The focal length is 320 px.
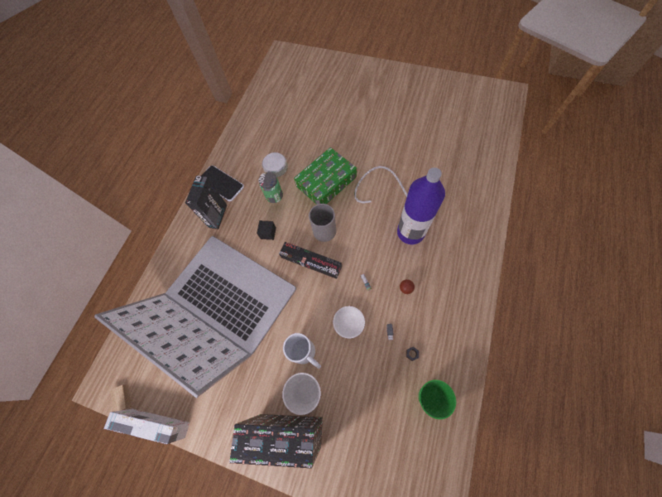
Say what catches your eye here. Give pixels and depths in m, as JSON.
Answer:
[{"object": "box", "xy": [310, 260], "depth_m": 0.951}, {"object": "mug", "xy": [299, 349], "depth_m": 0.889}, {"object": "bowl", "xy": [348, 322], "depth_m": 0.910}]

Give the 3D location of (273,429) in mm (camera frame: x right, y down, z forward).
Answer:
(-116, 363, 643)

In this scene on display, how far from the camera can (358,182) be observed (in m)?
1.080

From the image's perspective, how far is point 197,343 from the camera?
0.834 metres

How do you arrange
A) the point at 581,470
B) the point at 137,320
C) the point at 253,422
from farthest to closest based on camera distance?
the point at 581,470 → the point at 137,320 → the point at 253,422

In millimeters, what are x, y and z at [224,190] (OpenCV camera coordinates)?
(-365, -197, 1098)

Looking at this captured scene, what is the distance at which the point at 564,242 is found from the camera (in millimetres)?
1594

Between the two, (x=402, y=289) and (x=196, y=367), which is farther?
(x=402, y=289)

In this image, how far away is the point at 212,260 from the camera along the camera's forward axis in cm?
99.9

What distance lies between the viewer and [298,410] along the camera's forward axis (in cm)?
75.8

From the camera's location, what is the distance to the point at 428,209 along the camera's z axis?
2.584ft

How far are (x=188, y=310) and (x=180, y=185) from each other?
1167mm

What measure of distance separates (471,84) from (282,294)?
3.477 feet

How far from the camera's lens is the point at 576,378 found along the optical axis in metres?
1.365

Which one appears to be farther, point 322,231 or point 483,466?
point 483,466

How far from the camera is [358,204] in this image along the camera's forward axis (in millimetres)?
1056

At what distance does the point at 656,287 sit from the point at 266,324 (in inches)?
70.48

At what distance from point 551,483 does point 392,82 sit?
1.669m
